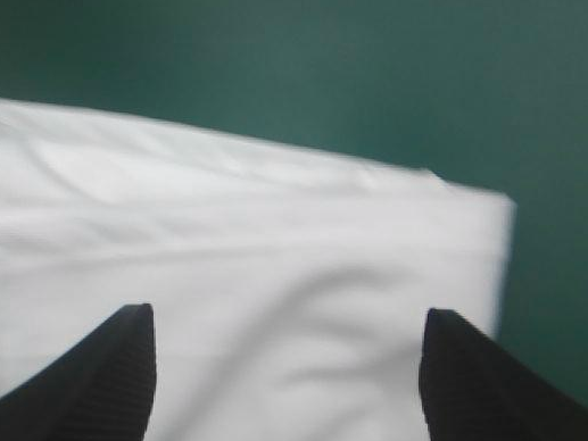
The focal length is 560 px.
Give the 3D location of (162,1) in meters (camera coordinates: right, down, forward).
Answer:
(-0.058, -0.097, 0.245)

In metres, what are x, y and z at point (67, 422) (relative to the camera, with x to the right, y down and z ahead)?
(-0.031, 0.028, 0.078)

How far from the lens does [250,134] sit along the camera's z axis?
25.1 centimetres

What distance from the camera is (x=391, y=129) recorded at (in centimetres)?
23.9

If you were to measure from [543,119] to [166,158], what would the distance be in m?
0.16

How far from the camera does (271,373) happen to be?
264 mm

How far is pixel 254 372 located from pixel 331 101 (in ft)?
0.42

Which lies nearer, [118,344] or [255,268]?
[118,344]

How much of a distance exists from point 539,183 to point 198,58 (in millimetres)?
154

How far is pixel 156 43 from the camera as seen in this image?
24.6 cm

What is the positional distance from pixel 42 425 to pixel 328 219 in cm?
18.3

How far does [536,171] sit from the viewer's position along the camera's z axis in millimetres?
230

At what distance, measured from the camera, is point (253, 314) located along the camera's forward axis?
0.26m

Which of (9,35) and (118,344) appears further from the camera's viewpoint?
(9,35)

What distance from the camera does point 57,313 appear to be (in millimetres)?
281

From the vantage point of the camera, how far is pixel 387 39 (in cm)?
23.5

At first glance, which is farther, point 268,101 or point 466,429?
point 268,101

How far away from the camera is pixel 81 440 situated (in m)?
0.08

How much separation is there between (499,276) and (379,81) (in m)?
0.10

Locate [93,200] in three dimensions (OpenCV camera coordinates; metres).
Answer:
(-0.096, -0.010, 0.269)

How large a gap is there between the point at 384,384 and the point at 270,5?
174mm
